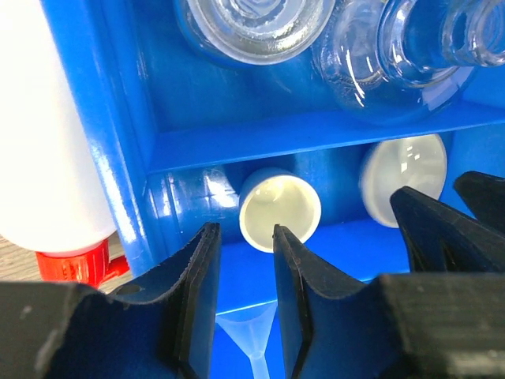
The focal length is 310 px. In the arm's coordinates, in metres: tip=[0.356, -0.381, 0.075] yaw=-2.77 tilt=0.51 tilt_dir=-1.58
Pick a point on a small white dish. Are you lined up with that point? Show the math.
Small white dish: pixel (280, 214)
Spot straight below the gripper: (241, 216)
Error right in the image ≈ 0.023 m
Error up in the image ≈ -0.005 m
Image right, in the arm's axes = (cos(yaw), sin(yaw)) = (cos(-2.77), sin(-2.77)) = (-0.932, -0.363)
Image up, in the arm's axes = (-sin(yaw), cos(yaw)) = (0.363, -0.932)
Move = error right × image right + error up × image up = 0.023 × (-0.932, -0.363) + (-0.005) × (0.363, -0.932) = (-0.023, -0.004) m
Target = tip + move = (0.356, -0.381) + (-0.023, -0.004) = (0.333, -0.385) m
Length of the move = √((-0.023)² + (-0.004)²) = 0.023 m
Lined up (within 0.02 m)? 0.023 ≥ 0.02, so no
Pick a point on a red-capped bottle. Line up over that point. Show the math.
Red-capped bottle: pixel (47, 142)
Spot straight below the gripper: (241, 216)
Error right in the image ≈ -0.077 m
Error up in the image ≈ 0.047 m
Image right, in the arm's axes = (cos(yaw), sin(yaw)) = (cos(-2.77), sin(-2.77)) = (-0.932, -0.363)
Image up, in the arm's axes = (-sin(yaw), cos(yaw)) = (0.363, -0.932)
Move = error right × image right + error up × image up = -0.077 × (-0.932, -0.363) + 0.047 × (0.363, -0.932) = (0.089, -0.016) m
Target = tip + move = (0.356, -0.381) + (0.089, -0.016) = (0.445, -0.397) m
Length of the move = √(0.089² + (-0.016)²) = 0.090 m
Already lined up (within 0.02 m)? 0.090 ≥ 0.02, so no
